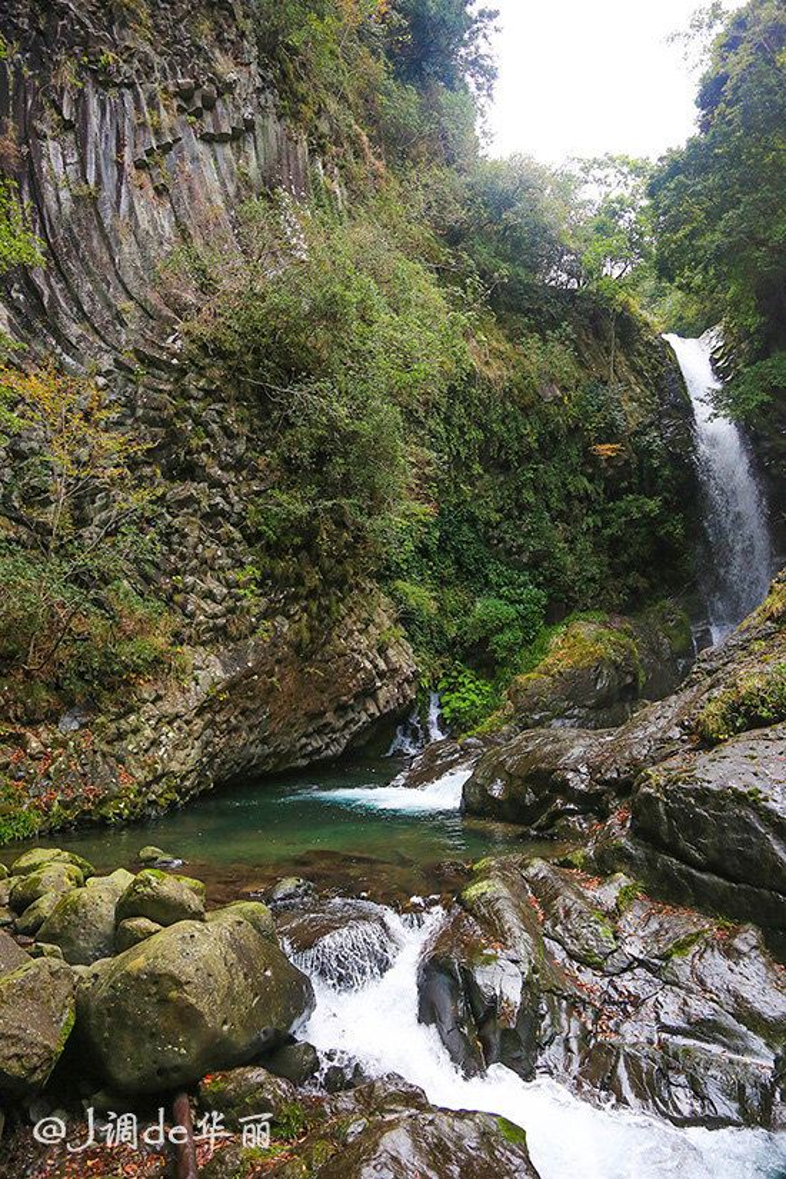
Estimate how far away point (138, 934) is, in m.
4.664
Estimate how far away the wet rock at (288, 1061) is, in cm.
449.8
